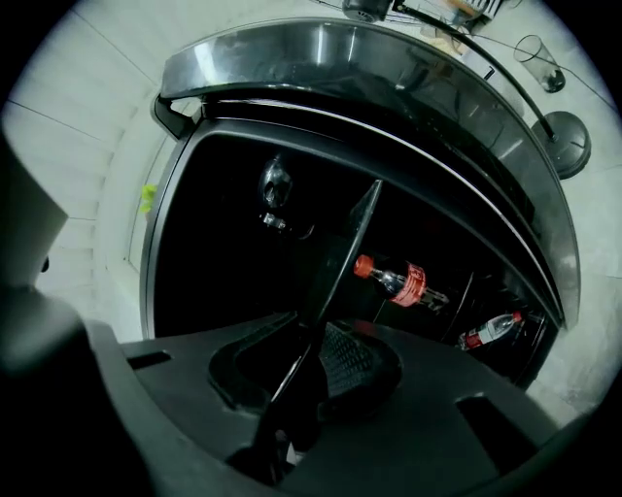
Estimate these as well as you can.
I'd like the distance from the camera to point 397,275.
176mm.
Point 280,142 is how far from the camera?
86mm.
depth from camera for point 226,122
86mm.
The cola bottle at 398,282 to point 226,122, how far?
249mm.
